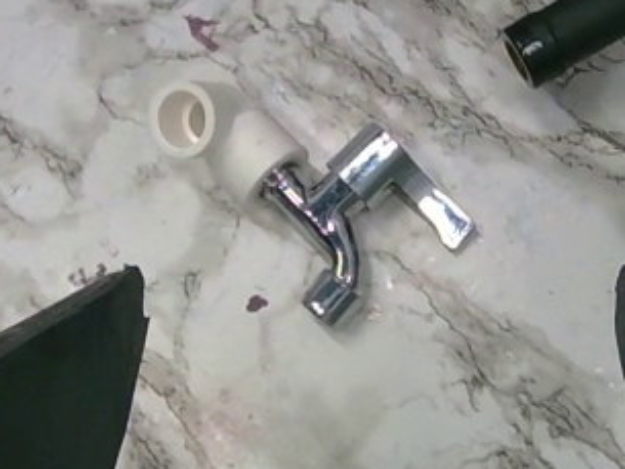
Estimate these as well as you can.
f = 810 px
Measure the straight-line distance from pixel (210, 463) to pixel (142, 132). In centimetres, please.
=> 16.4 cm
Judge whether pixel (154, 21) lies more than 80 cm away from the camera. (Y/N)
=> N
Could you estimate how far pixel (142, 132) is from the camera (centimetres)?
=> 41.1 cm
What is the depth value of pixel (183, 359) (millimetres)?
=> 373 mm
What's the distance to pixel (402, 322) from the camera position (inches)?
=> 13.8 in
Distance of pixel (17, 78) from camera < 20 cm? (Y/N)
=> N
